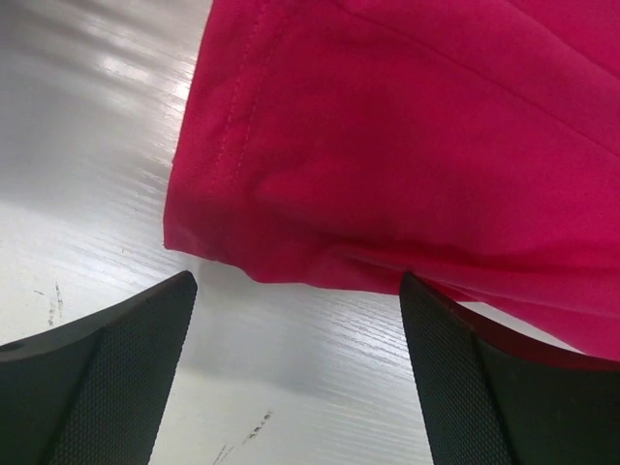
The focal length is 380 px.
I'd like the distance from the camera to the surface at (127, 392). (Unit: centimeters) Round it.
About 10 cm

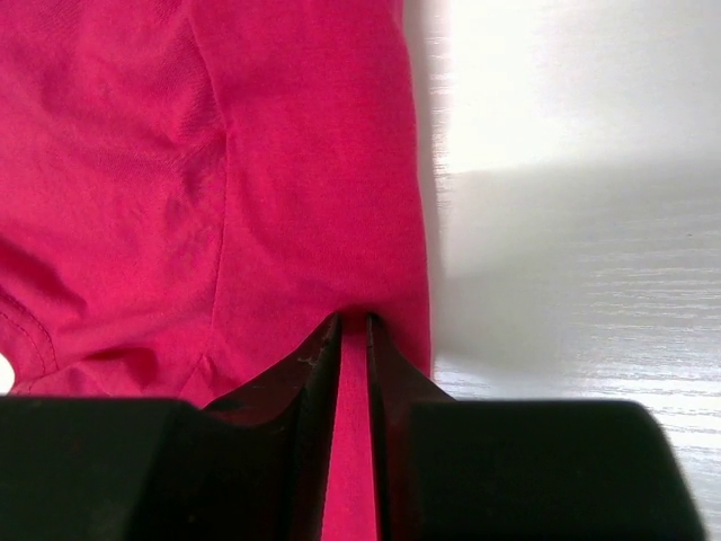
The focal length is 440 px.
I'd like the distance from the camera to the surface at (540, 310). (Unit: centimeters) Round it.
About 13 cm

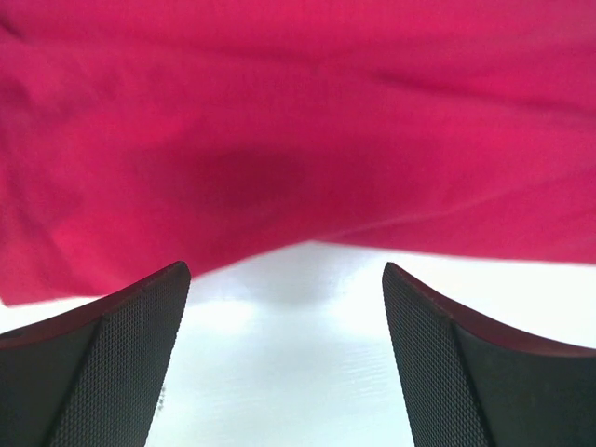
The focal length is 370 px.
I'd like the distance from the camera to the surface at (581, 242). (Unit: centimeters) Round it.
About 24 cm

